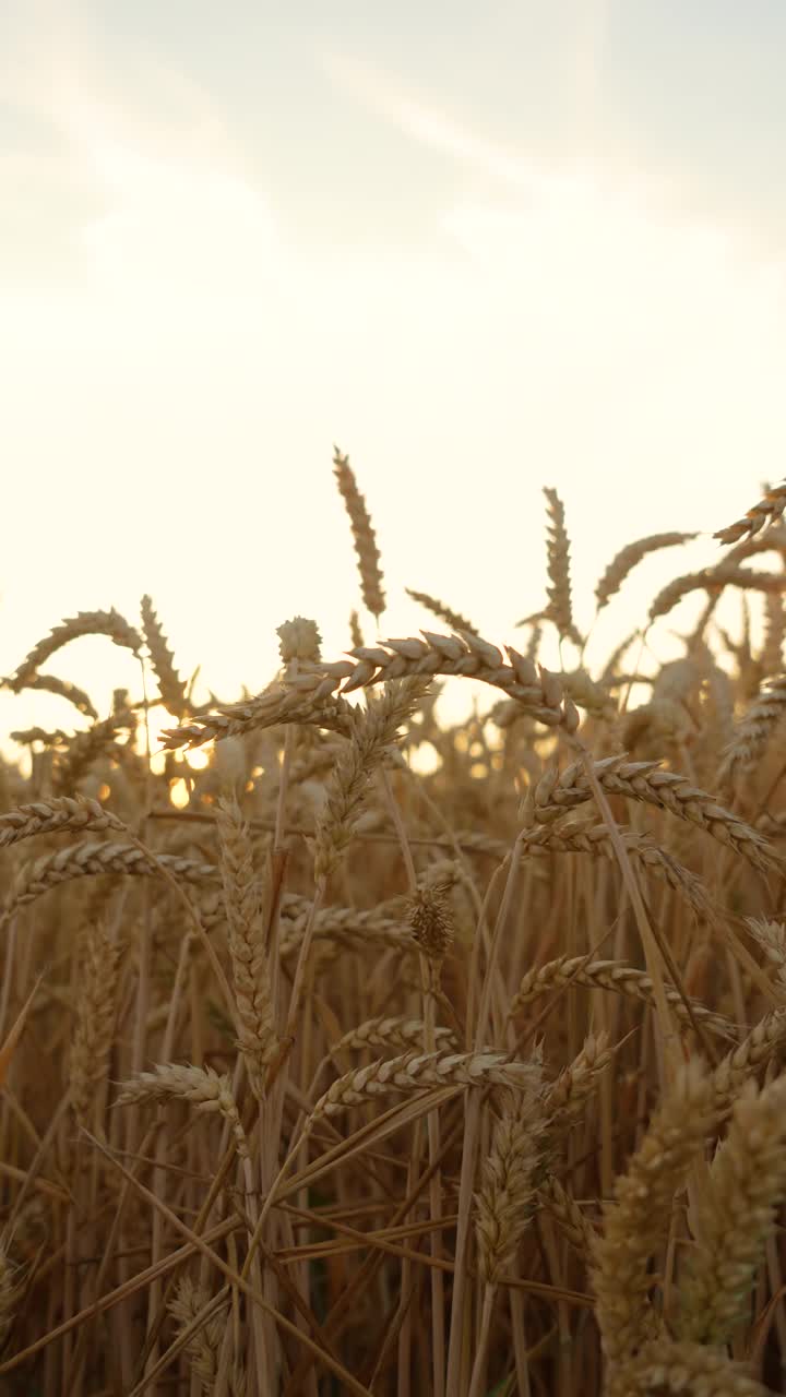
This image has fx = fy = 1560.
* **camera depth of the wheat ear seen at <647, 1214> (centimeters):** 39.6
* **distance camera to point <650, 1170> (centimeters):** 39.2
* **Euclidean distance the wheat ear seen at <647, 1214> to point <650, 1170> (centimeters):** 1.3
